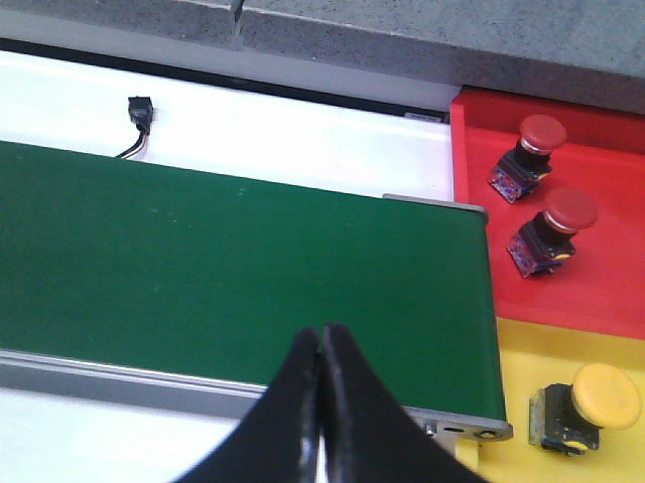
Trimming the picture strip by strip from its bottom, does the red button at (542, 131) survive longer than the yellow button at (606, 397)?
yes
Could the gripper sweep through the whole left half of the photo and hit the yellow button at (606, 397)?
no
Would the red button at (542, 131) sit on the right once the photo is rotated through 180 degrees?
no
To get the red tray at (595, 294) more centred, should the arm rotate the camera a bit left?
no
